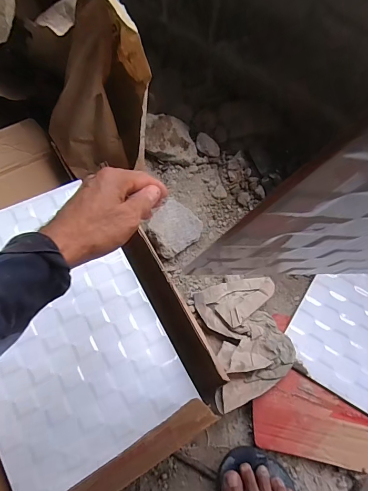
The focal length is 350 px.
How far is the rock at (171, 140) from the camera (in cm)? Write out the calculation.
Edge pixels: (145, 151), (197, 151)
Physical span ~ 10.3 cm
Span in pixels = 197 - 145 = 52 px
Distance from the camera = focal length * physical span / span in pixels = 350 * 10.3 / 52 = 69.3 cm
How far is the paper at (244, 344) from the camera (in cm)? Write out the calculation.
Edge pixels: (230, 275), (257, 397)
Physical span ~ 19.7 cm
Span in pixels = sqrt((257 - 230)**2 + (397 - 275)**2) = 125 px
Distance from the camera = focal length * physical span / span in pixels = 350 * 19.7 / 125 = 55.2 cm
